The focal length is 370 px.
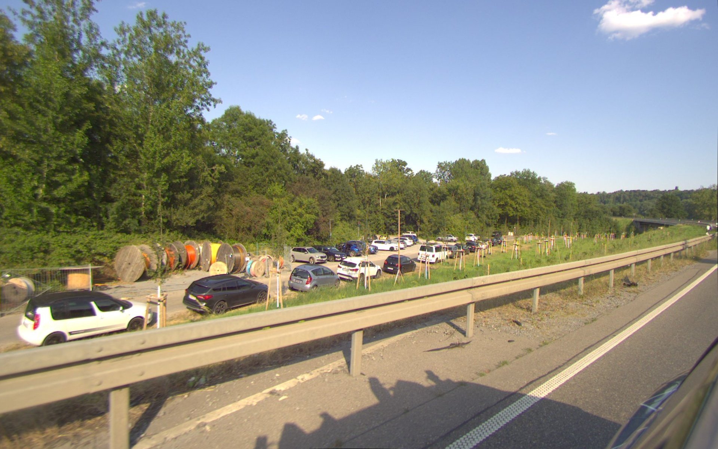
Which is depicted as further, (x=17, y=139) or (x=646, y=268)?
(x=17, y=139)

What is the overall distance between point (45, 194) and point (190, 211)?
9.37 meters

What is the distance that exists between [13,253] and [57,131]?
9.49 metres

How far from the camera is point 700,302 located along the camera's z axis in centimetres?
701

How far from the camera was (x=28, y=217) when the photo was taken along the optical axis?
29738 mm

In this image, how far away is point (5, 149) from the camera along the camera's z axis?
925 inches

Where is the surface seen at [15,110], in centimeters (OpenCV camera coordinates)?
(-2124, -659, 2326)

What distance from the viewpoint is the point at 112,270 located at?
26.1m

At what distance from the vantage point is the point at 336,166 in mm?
67312

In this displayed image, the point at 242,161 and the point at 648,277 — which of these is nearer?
the point at 648,277

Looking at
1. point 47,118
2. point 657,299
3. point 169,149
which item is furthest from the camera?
point 169,149

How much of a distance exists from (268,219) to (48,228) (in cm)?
1782

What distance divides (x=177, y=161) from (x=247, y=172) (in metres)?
15.4

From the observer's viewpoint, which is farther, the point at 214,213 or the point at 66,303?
the point at 214,213

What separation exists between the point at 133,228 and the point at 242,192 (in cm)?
1807

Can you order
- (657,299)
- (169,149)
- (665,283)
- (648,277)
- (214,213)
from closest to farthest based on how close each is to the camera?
(657,299) < (665,283) < (648,277) < (169,149) < (214,213)

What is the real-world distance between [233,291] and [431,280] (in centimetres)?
1200

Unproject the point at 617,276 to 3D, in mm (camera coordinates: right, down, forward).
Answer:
(7012, 1441, 9904)

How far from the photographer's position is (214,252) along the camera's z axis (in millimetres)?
29569

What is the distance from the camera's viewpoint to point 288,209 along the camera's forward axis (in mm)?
40986

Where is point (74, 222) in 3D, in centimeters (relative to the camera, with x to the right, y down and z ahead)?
(-2307, 22, 3064)

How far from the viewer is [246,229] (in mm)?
38740

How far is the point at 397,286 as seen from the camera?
21.2m
